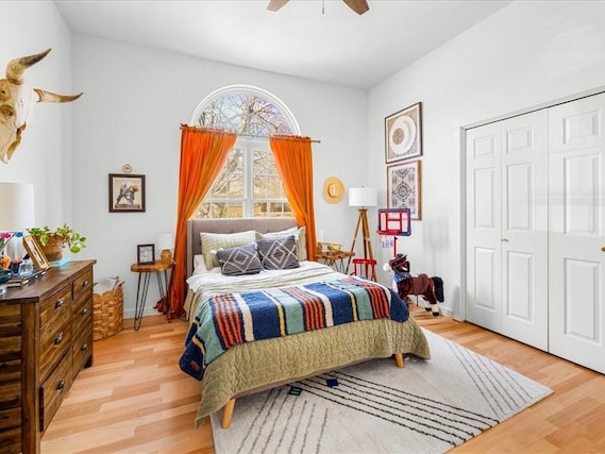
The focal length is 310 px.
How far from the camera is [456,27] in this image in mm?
3276

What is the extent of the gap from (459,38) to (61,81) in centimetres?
416

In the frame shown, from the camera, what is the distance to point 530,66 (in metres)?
2.76

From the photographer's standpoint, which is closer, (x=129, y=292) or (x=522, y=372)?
(x=522, y=372)

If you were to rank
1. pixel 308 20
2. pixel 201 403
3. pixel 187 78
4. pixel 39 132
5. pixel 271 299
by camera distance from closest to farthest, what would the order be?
1. pixel 201 403
2. pixel 271 299
3. pixel 39 132
4. pixel 308 20
5. pixel 187 78

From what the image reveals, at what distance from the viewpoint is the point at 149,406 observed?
2060mm

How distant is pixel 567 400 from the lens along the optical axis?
6.68ft

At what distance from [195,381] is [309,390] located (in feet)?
2.86

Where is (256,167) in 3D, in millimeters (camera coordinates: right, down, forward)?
(-630, -827, 4393)

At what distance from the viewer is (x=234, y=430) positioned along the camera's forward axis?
182cm

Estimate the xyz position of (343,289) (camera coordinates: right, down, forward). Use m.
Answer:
(0.32, 0.48, 2.42)

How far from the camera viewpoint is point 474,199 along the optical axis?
3.38 metres

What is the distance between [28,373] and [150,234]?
2368mm

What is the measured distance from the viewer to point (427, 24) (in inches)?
128

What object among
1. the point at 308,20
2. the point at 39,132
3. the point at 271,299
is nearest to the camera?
the point at 271,299

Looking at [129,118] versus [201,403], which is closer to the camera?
[201,403]

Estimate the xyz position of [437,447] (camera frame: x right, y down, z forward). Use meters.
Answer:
(0.72, 1.17, 1.66)

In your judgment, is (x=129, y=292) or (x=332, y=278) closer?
(x=332, y=278)

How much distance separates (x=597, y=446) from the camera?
1649mm

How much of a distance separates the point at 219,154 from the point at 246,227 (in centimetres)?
96

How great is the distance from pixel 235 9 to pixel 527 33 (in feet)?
8.79

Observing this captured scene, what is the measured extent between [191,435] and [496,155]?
3.47 metres

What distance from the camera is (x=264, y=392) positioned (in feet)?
7.20
